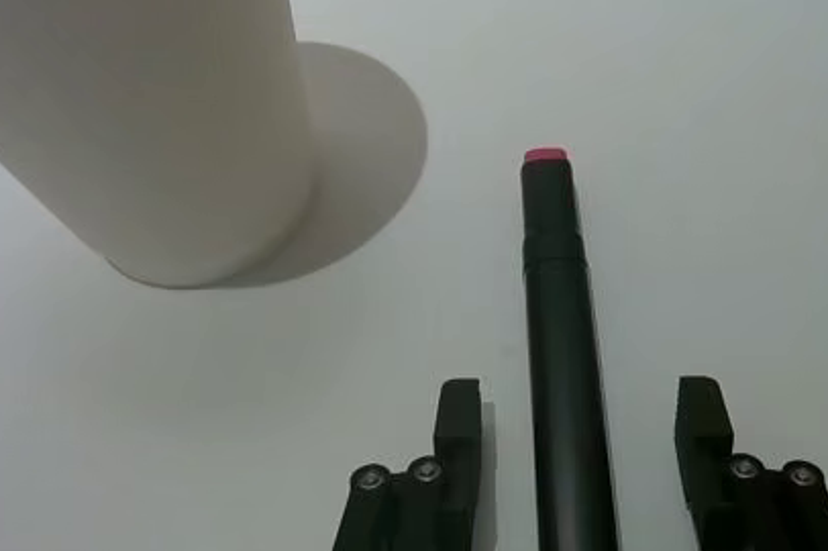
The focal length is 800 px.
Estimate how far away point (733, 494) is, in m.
0.149
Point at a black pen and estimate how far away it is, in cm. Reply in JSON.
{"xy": [574, 474], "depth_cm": 16.0}
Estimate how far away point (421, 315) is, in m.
0.198
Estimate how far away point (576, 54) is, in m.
0.250
